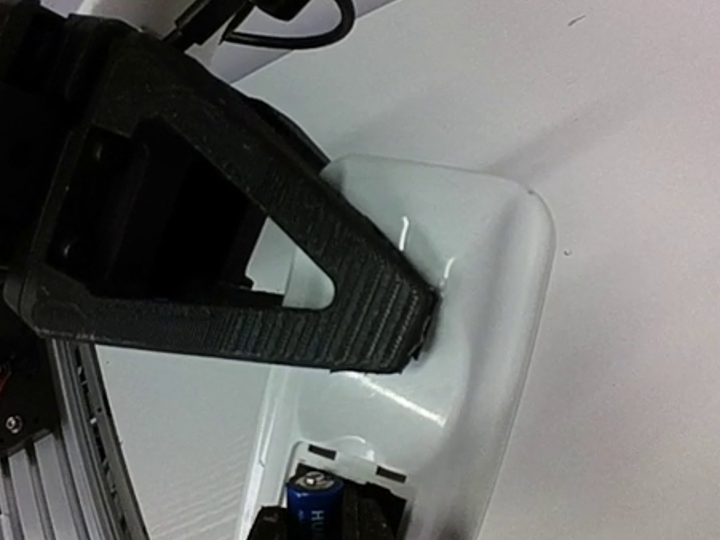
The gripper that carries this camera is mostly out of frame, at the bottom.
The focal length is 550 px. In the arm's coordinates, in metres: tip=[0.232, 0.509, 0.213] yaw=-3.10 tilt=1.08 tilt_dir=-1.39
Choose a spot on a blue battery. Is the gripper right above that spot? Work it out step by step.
Blue battery: pixel (316, 491)
Where the gripper would land: (317, 528)
Gap right in the picture: about 0.003 m
Gap up in the picture: about 0.006 m
Picture right, in the arm's axes = (cos(yaw), sin(yaw)) = (cos(-3.10), sin(-3.10)) = (-0.999, -0.042)
Picture up, in the arm's axes = (-sin(yaw), cos(yaw)) = (0.042, -0.999)
Move = gap right * picture right + gap up * picture up = 0.003 * (-0.999, -0.042) + 0.006 * (0.042, -0.999) = (-0.003, -0.006) m
Goal = tip + move = (0.232, 0.509) + (-0.003, -0.006) = (0.229, 0.503) m
Length of the move = sqrt((-0.003)^2 + (-0.006)^2) = 0.007 m
Lined up (within 0.02 m)? 0.007 < 0.02, so yes
